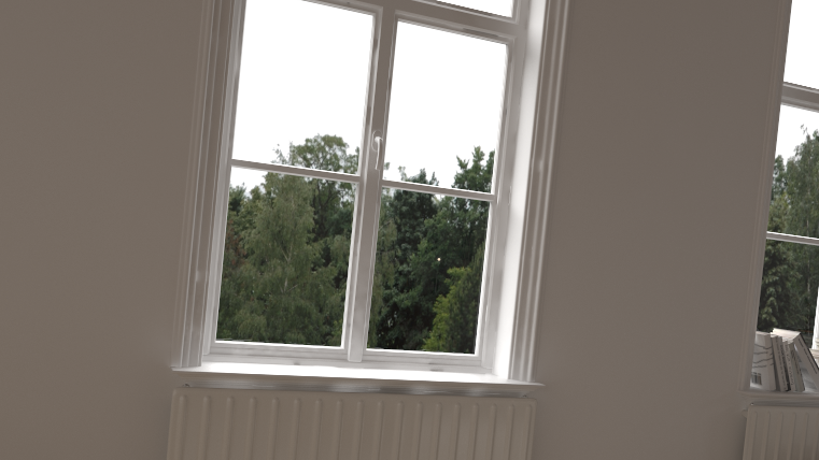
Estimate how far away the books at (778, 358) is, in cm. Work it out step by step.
Edges: (776, 334), (783, 391)
Physical size ≈ 24.3 cm
Apparent size = √((783 - 776)² + (391 - 334)²) = 57 px
Focal length ≈ 950 px
Depth = focal length · physical size / apparent size = 950 · 24.3 / 57 = 405.0 cm
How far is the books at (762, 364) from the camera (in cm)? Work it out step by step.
Edges: (764, 332), (763, 390)
Physical size ≈ 24.6 cm
Apparent size = √((764 - 763)² + (390 - 332)²) = 58 px
Depth = focal length · physical size / apparent size = 950 · 24.6 / 58 = 402.9 cm
